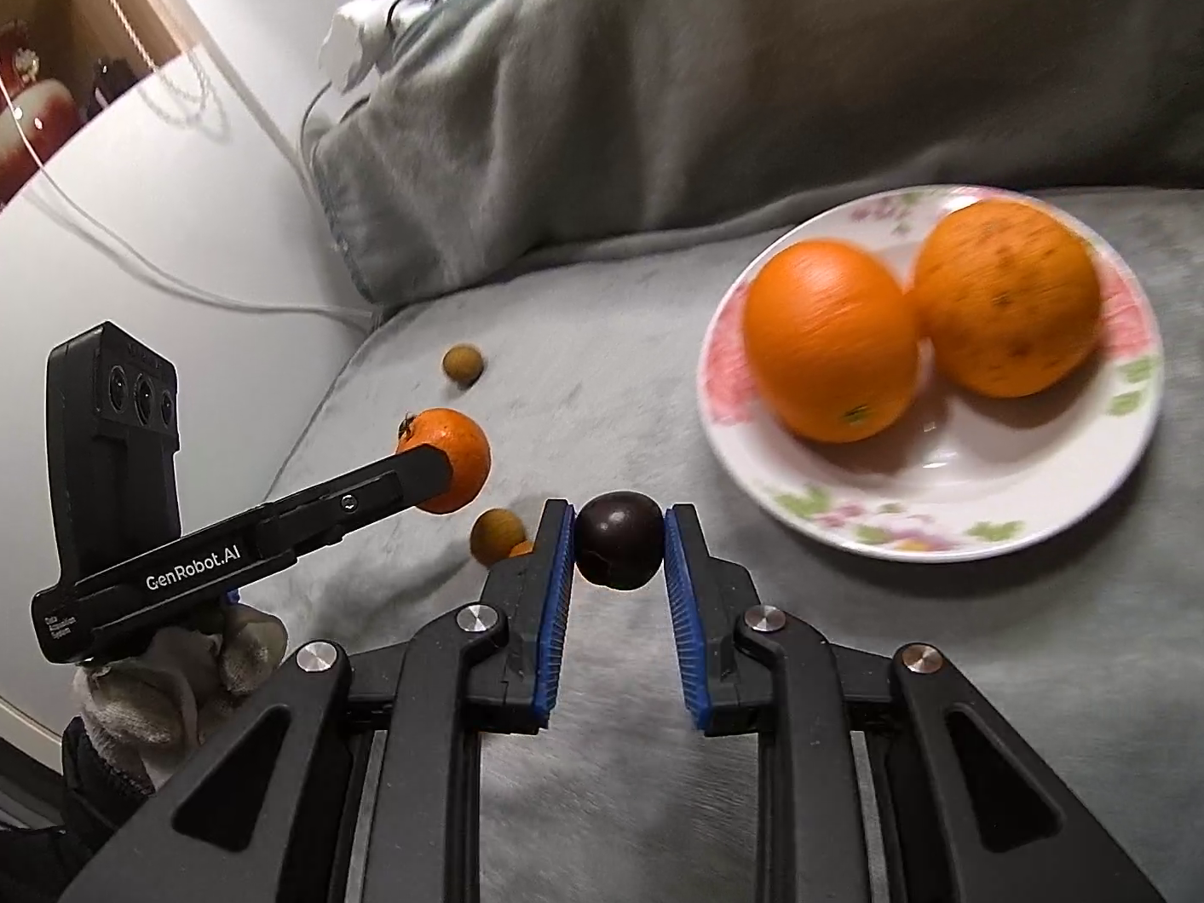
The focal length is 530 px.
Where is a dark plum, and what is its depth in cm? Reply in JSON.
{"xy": [620, 533], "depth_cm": 11.8}
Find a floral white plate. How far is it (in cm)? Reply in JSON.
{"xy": [971, 476], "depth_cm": 14.1}
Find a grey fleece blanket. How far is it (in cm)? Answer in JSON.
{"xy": [526, 106], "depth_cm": 28.9}
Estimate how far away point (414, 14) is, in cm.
30.0
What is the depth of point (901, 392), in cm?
14.2
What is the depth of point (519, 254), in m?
0.40
